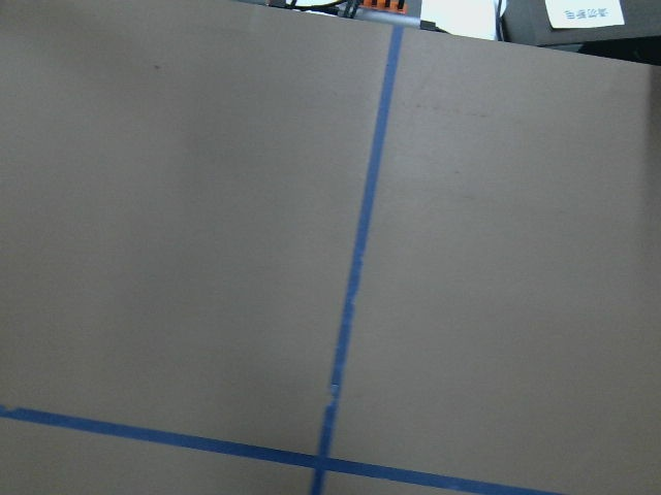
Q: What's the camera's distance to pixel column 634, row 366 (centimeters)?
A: 40.5 cm
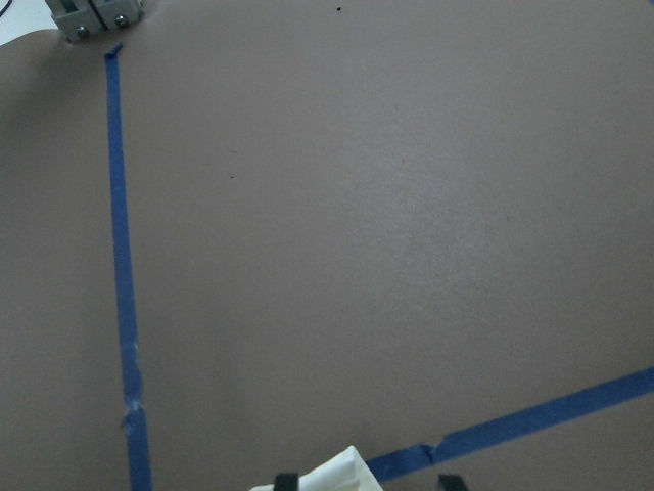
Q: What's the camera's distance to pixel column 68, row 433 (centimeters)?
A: 23.0 cm
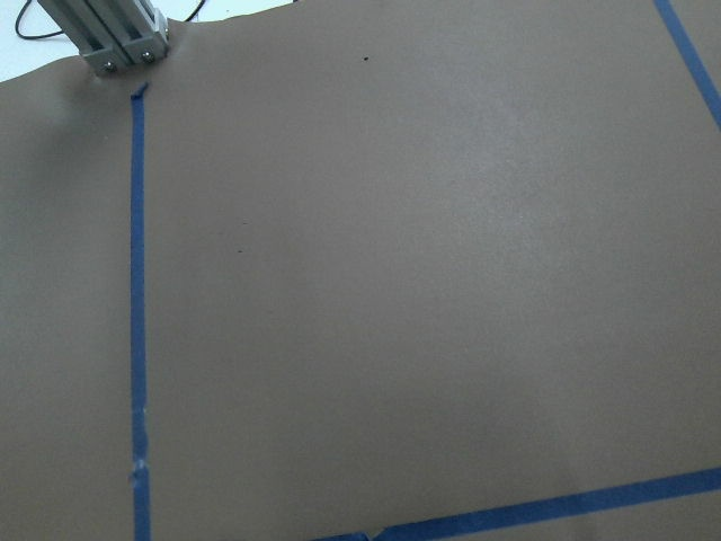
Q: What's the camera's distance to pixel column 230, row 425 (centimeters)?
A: 31.0 cm
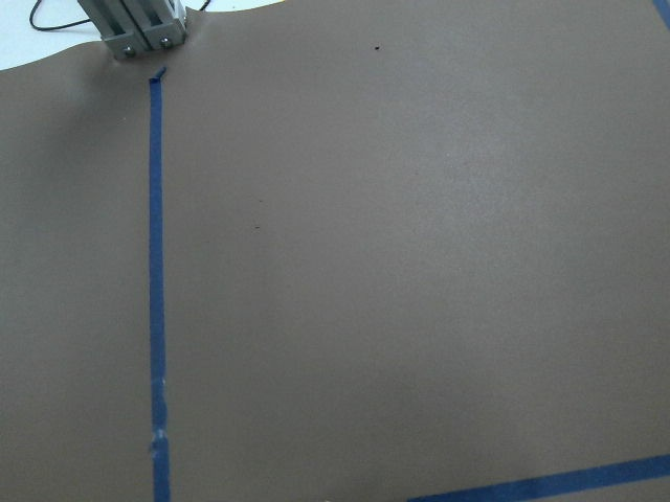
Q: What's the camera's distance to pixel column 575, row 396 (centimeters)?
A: 26.6 cm
